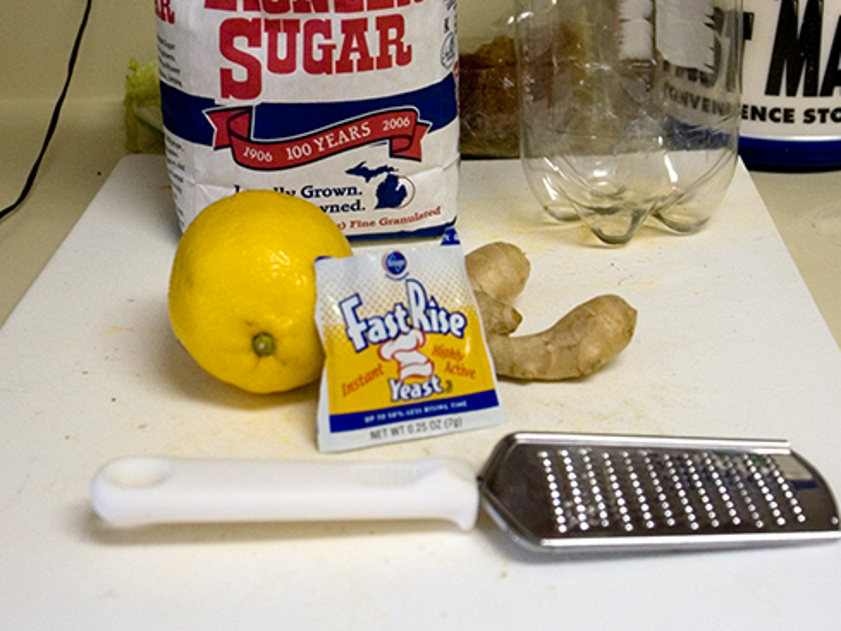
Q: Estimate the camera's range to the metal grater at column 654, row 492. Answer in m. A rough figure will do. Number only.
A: 0.70
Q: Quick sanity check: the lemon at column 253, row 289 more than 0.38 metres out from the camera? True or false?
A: True
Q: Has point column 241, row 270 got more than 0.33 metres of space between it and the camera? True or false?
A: True
